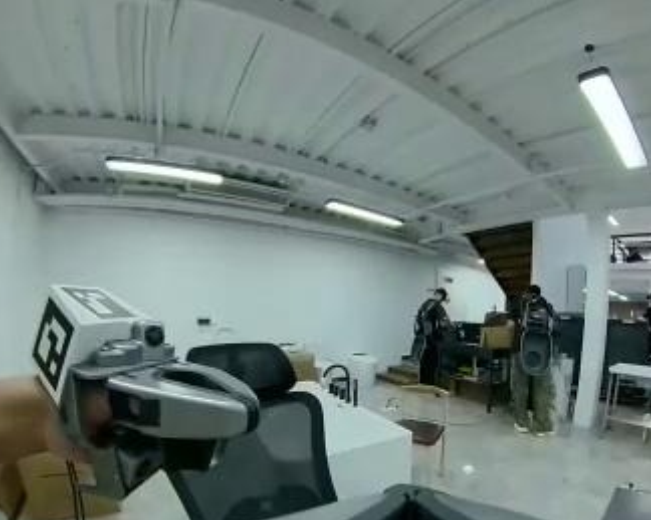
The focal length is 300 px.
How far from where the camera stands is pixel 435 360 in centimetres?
423.3

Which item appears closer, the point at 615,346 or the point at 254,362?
the point at 254,362

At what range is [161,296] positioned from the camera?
4.14 meters

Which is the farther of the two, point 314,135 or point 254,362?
point 314,135

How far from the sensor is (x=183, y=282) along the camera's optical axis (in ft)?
14.03

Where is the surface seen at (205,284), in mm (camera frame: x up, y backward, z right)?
(-285, -4379, -1667)

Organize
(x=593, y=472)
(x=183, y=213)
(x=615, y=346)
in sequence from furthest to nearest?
(x=183, y=213) → (x=615, y=346) → (x=593, y=472)

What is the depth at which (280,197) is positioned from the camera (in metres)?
4.23

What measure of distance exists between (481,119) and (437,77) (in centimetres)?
54.4

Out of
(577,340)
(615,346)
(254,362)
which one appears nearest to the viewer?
(254,362)

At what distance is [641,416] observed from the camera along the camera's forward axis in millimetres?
1726

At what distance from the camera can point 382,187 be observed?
3928 millimetres

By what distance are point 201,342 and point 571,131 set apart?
4895 mm

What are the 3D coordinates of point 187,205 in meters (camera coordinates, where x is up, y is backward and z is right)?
(0.730, -4.093, -1.764)

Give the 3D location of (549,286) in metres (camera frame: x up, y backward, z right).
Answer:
(-0.217, -3.552, 3.101)

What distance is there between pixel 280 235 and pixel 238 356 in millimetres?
3984

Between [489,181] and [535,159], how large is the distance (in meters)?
0.78

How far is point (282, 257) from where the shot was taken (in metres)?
4.83

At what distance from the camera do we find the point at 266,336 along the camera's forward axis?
458.0cm

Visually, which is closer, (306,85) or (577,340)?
(306,85)

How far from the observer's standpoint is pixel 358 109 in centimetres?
262.4

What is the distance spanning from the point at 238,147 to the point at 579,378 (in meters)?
4.49

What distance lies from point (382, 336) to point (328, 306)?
3.863 ft
